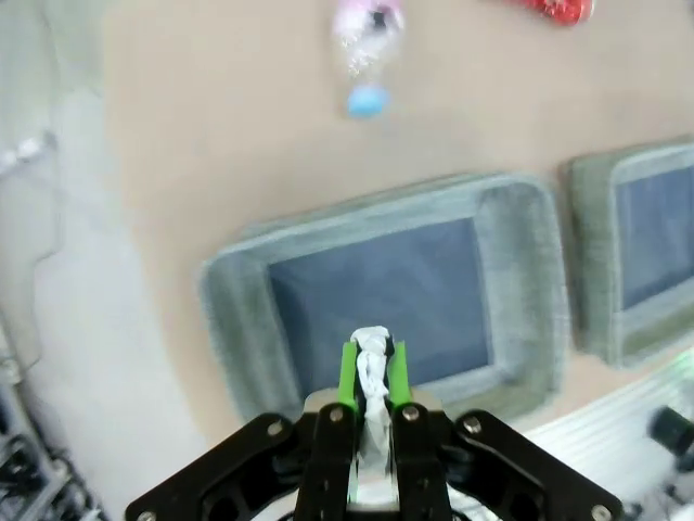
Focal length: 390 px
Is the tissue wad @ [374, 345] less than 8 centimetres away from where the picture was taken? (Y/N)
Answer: N.
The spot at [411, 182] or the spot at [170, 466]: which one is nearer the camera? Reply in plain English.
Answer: Going with the spot at [411, 182].
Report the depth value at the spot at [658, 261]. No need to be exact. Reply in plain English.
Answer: Maybe 39 centimetres.
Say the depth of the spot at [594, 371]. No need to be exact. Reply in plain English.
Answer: Around 42 centimetres.
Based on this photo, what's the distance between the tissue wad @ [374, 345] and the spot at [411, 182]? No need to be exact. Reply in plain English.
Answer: Straight line: 25 centimetres.
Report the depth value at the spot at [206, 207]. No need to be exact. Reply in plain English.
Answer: That's 35 centimetres.
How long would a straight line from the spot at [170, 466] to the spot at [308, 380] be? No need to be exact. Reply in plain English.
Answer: About 136 centimetres.
